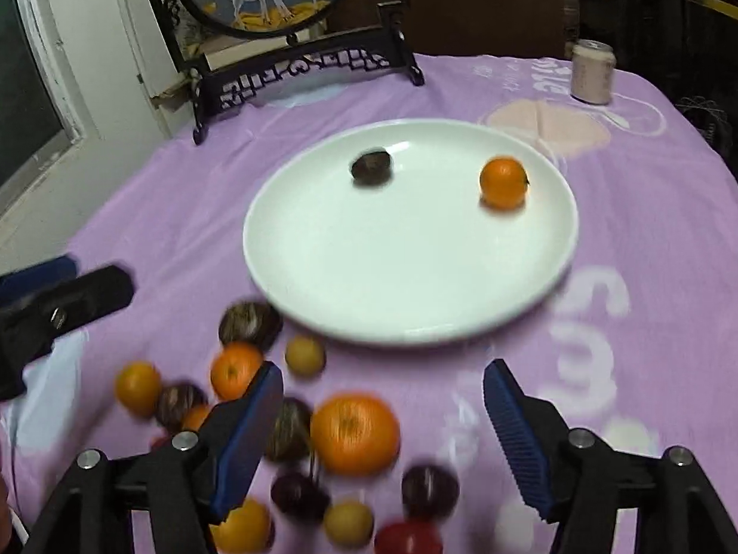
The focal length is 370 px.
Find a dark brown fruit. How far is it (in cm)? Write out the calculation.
Pixel: (371, 168)
Opposite edges: (351, 167), (391, 167)
Apparent size = 391 − 351 = 40 px
Physical size ≈ 3.6 cm
Depth = focal length × physical size / apparent size = 370 × 3.6 / 40 = 33.3 cm
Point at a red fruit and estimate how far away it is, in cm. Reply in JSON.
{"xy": [407, 549], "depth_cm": 12.4}
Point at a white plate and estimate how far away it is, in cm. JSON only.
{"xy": [331, 253], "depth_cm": 28.1}
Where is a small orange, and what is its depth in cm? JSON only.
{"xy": [503, 183], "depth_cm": 27.0}
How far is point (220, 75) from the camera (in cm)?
51.6
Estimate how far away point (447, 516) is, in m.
0.15
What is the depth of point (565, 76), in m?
0.51
